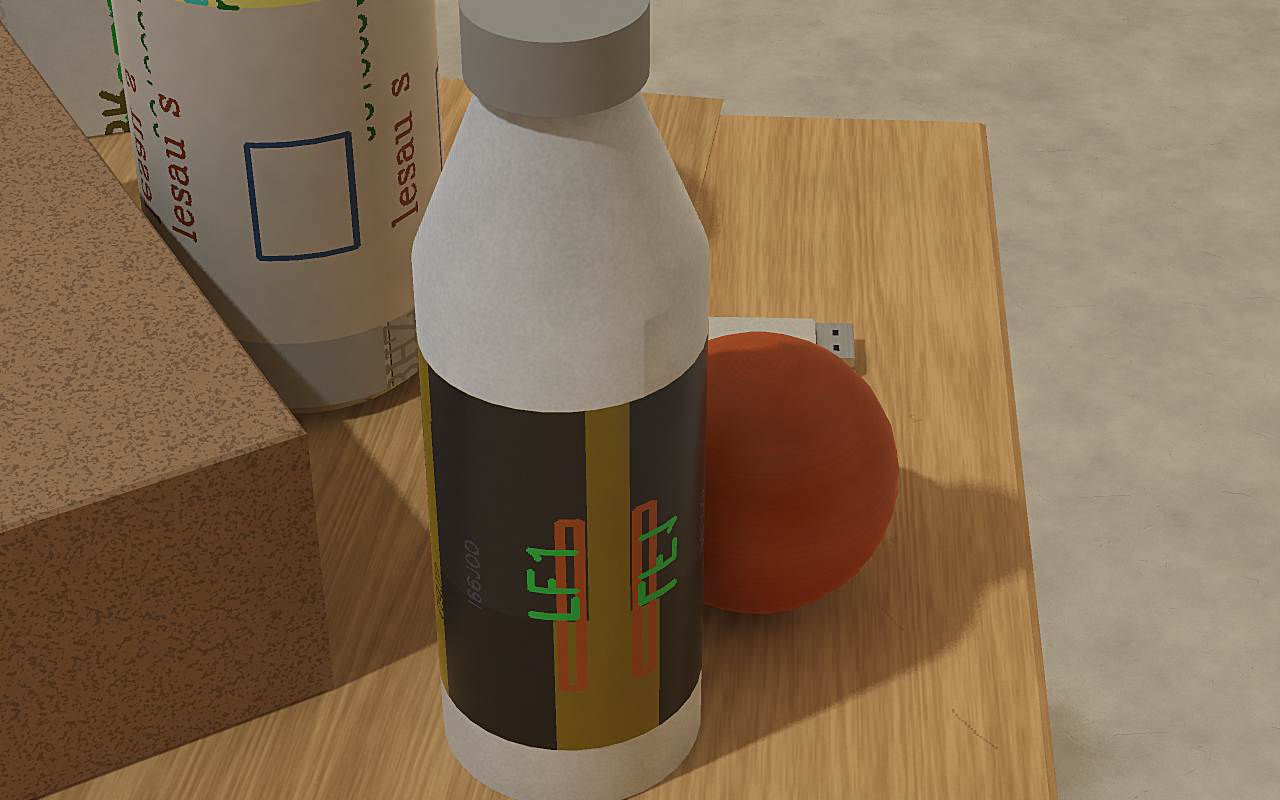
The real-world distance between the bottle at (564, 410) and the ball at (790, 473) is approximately 8 centimetres.
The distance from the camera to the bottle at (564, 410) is 40 centimetres.
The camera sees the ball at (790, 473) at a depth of 46 centimetres.
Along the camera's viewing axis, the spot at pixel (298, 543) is 45 centimetres out.
